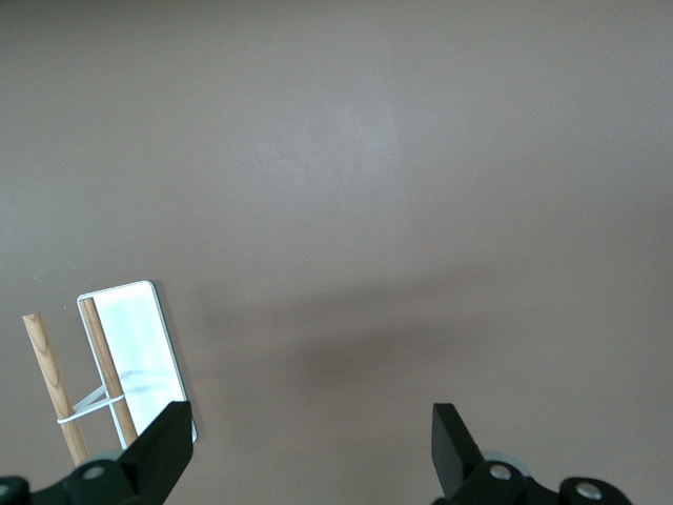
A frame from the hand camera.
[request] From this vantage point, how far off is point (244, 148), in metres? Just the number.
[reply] 0.517
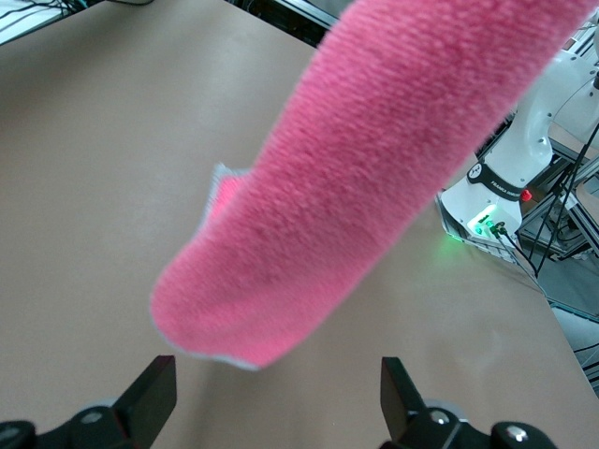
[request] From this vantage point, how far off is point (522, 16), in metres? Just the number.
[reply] 0.141
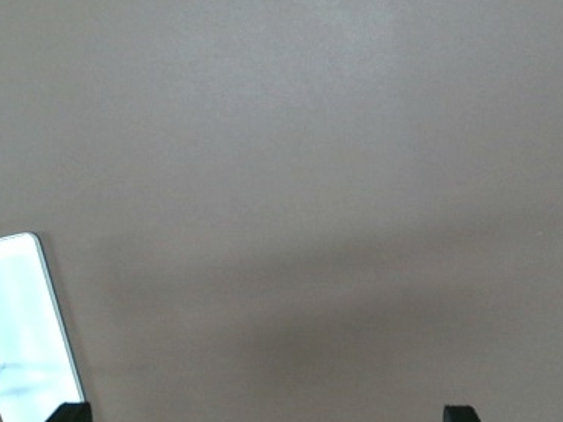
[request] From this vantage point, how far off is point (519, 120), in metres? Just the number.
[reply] 0.507
